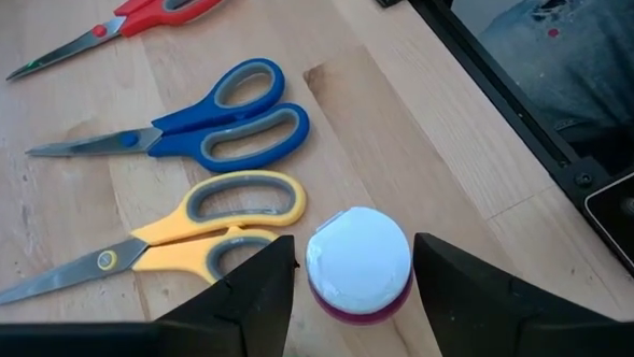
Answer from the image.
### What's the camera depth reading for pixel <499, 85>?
about 8.1 inches

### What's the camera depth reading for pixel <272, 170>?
about 8.1 inches

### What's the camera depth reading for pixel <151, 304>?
about 7.4 inches

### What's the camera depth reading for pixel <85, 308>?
about 7.6 inches

